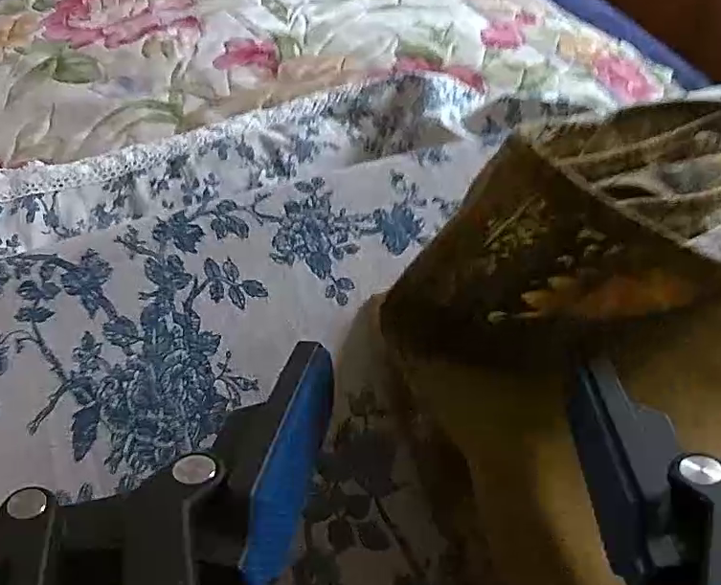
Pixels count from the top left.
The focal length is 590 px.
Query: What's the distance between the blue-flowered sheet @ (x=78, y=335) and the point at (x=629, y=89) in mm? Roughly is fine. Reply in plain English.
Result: The blue-flowered sheet @ (x=78, y=335) and the point at (x=629, y=89) are 806 mm apart.
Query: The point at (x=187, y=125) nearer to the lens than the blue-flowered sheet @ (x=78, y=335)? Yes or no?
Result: no
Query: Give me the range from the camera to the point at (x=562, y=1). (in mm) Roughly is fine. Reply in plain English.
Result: The distance from the camera to the point at (x=562, y=1) comes out to 935 mm.
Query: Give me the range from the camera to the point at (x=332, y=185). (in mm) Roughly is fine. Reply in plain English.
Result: From where the picture was taken, the point at (x=332, y=185) is about 236 mm away.
